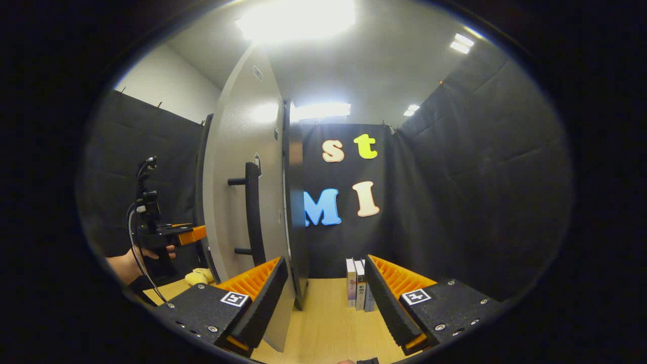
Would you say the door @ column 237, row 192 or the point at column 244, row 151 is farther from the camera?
The point at column 244, row 151.
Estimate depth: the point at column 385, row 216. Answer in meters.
1.036 m.
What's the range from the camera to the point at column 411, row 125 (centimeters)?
88.5 cm.
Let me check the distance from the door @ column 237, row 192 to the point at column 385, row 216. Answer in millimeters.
1027 mm.
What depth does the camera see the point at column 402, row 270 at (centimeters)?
10.0 cm.
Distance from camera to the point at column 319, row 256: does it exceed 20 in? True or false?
True.
